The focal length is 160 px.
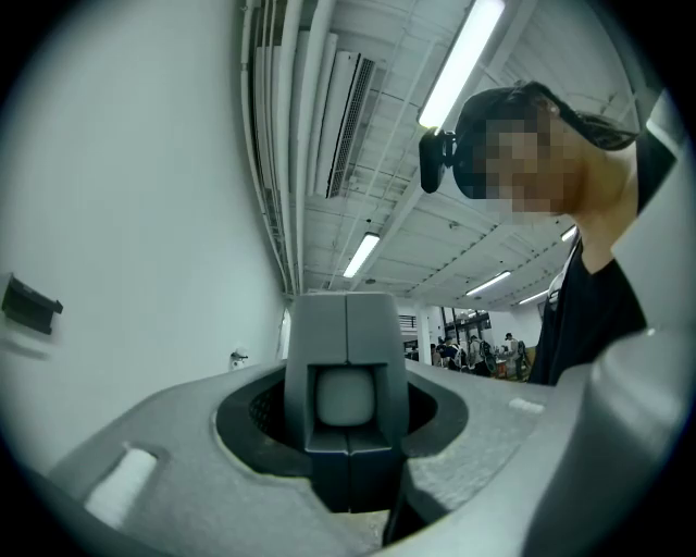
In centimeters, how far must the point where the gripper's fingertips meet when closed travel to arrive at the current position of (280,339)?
454.6

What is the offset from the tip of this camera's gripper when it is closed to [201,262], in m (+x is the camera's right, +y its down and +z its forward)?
(-0.963, -0.149, 0.804)

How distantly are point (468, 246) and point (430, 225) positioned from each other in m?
0.983

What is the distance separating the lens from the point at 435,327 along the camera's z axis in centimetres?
444.6

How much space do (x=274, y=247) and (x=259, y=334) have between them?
1388 mm

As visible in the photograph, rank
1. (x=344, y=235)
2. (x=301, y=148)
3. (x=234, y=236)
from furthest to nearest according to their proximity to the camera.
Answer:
(x=344, y=235) → (x=234, y=236) → (x=301, y=148)

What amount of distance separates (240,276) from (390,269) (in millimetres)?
2652

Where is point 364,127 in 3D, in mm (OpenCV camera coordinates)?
(201, -1331, 1159)

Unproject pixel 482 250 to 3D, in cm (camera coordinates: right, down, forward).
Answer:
(248.6, -46.4, 238.2)

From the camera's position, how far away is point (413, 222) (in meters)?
2.119

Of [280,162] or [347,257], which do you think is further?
[347,257]

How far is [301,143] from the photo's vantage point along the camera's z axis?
102.5cm

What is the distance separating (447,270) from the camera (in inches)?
118.88

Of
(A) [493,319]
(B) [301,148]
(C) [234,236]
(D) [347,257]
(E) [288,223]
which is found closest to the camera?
(B) [301,148]

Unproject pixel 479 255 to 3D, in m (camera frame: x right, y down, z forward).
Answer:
(2.508, -0.399, 2.493)

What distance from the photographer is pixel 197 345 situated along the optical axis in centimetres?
89.0

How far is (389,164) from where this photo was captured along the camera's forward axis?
146.2 cm

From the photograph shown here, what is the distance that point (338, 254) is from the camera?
2923 mm

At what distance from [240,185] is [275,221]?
795 mm

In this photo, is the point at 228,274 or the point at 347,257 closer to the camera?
the point at 228,274

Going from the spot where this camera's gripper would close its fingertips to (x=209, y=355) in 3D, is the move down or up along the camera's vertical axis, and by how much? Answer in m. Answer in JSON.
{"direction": "down", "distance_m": 0.580}

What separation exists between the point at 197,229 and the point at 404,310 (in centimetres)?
451.3

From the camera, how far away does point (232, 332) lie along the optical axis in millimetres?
1452

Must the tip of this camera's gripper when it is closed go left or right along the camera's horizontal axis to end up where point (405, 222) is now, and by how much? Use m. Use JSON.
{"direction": "right", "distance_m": 0.864}

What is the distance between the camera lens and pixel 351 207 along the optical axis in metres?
1.997

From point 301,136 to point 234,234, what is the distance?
0.996 meters

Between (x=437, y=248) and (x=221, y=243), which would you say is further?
(x=437, y=248)
